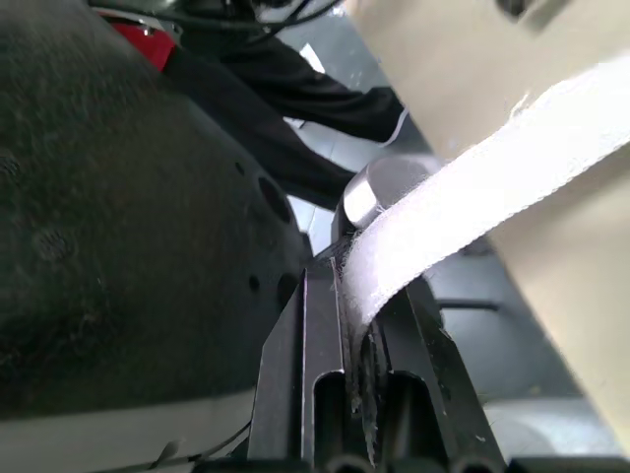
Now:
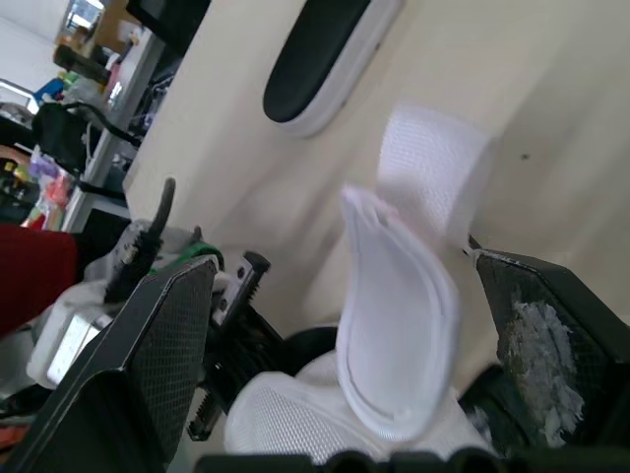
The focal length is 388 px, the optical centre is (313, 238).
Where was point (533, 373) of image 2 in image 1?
on the gripper
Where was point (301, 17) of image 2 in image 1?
out of view
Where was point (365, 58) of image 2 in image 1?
out of view
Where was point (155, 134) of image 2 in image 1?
out of view
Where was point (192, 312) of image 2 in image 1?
on the gripper
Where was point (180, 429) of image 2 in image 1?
on the gripper
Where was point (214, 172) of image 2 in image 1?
out of view
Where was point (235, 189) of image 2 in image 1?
out of view
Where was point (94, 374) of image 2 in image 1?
on the gripper
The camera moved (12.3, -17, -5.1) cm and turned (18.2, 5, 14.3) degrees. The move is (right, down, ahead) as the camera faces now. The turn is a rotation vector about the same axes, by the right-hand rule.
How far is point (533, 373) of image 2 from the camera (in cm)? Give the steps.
Same point in image 1: it moves with the camera, so can't triangulate
Estimated depth ≈ 7.5 cm
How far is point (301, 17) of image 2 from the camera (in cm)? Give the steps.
Same point in image 1: out of view, so can't triangulate
Estimated depth ≈ 29.5 cm
